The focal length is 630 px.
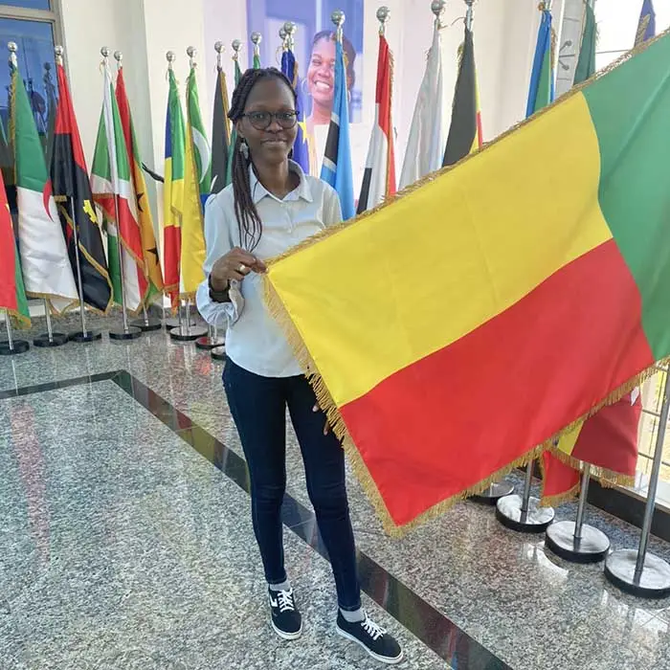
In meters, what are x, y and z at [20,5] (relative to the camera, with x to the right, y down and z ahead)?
(-2.13, -2.23, 4.29)

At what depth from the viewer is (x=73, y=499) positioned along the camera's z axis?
96.8 inches

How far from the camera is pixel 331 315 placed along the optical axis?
131 centimetres

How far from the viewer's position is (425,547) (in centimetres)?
215

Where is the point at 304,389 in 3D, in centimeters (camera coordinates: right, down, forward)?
(-7, 13, 149)

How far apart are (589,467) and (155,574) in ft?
4.69

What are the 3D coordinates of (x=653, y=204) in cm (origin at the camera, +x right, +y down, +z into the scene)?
(72, -30, 144)

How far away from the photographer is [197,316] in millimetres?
5148

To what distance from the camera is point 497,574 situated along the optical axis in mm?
2006

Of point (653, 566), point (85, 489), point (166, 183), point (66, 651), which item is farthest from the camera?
point (166, 183)

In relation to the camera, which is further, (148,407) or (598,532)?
(148,407)

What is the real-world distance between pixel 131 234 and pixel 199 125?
0.92 metres

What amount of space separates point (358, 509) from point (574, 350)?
4.04 ft

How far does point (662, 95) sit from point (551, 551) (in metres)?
1.45

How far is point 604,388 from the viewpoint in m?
1.50

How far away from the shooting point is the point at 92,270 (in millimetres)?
4434

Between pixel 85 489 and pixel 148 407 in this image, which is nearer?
pixel 85 489

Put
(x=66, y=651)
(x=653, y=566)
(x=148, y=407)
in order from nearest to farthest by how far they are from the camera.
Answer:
(x=66, y=651), (x=653, y=566), (x=148, y=407)

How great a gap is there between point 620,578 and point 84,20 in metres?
4.69

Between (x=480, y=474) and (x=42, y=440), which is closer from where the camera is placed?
(x=480, y=474)

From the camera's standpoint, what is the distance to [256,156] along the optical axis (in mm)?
1463

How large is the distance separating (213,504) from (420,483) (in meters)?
1.25

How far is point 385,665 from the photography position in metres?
1.62
